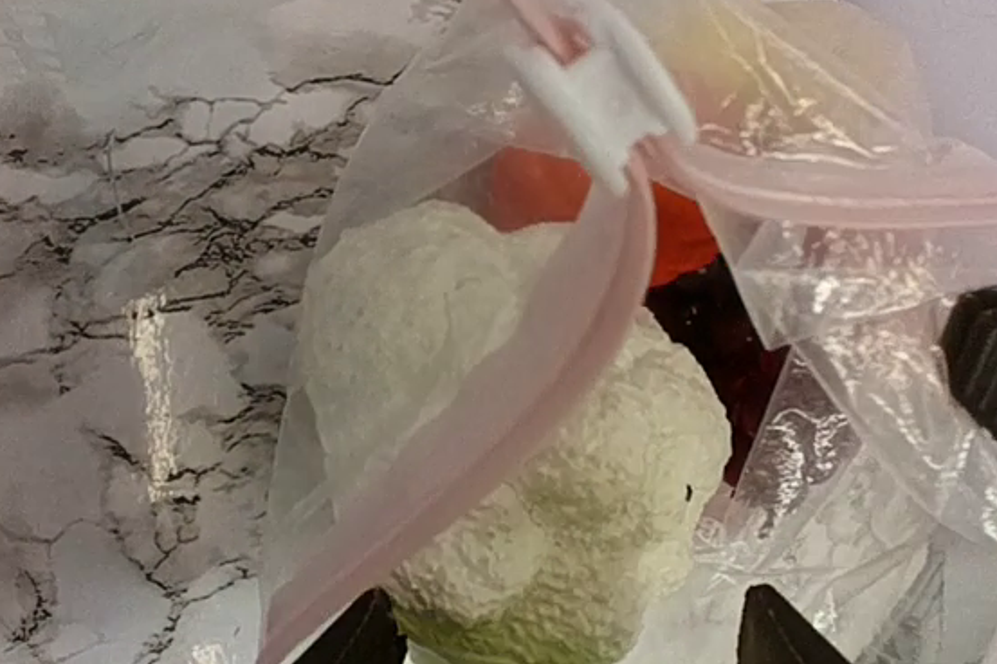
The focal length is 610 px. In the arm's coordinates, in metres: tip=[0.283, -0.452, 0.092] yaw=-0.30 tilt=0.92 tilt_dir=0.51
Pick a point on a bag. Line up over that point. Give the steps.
Bag: at (505, 450)
Spot straight below the gripper: (528, 606)
Error right in the picture ≈ -0.017 m
Error up in the picture ≈ 0.030 m
Picture right, in the arm's axes = (cos(yaw), sin(yaw)) = (cos(-0.30), sin(-0.30)) = (0.955, -0.296)
Picture up, in the arm's axes = (-sin(yaw), cos(yaw)) = (0.296, 0.955)
Move = error right × picture right + error up × picture up = -0.017 × (0.955, -0.296) + 0.030 × (0.296, 0.955) = (-0.007, 0.034) m
Target = tip + move = (0.283, -0.452) + (-0.007, 0.034) = (0.276, -0.418) m
Length of the move = √((-0.007)² + 0.034²) = 0.035 m
Already lined up (within 0.02 m)? 0.035 ≥ 0.02, so no
